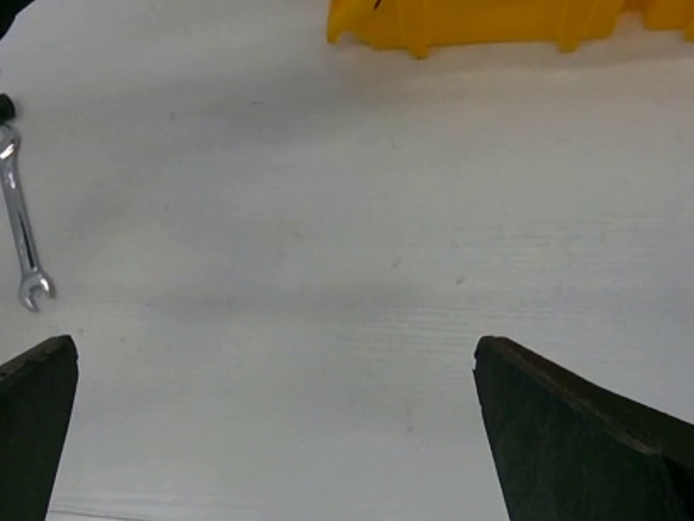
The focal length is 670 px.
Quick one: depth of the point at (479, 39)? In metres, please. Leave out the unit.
0.421
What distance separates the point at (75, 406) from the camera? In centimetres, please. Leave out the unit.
41.5
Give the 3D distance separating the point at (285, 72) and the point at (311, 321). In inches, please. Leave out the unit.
6.7
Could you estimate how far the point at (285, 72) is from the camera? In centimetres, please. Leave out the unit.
44.7
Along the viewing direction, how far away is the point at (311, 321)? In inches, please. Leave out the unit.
15.9
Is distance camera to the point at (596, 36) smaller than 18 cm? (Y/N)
N.
